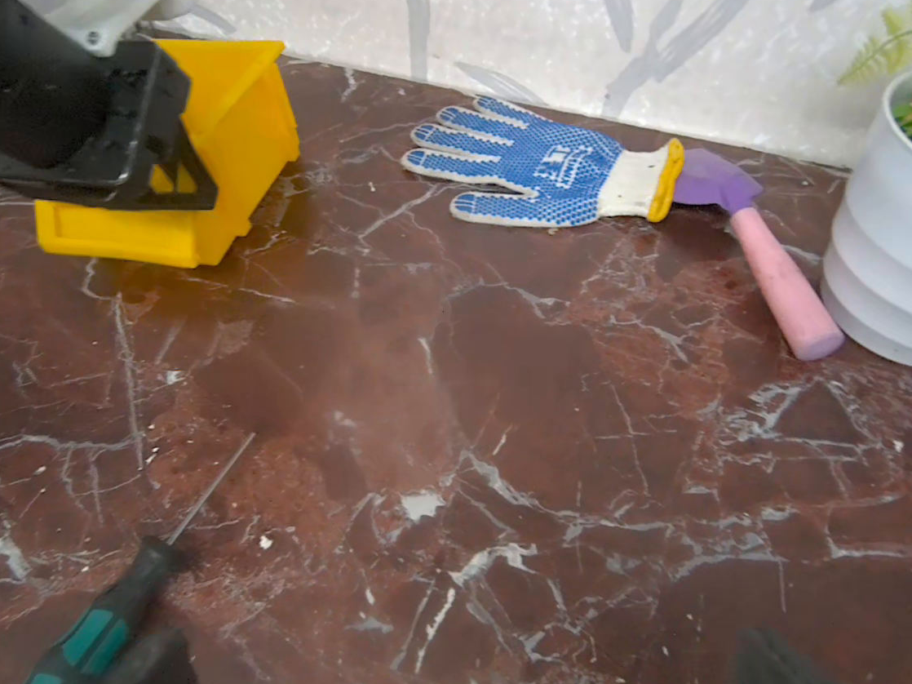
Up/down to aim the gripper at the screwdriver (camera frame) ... down
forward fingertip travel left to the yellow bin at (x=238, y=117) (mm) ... 357
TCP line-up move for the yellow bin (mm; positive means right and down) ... -163, -43
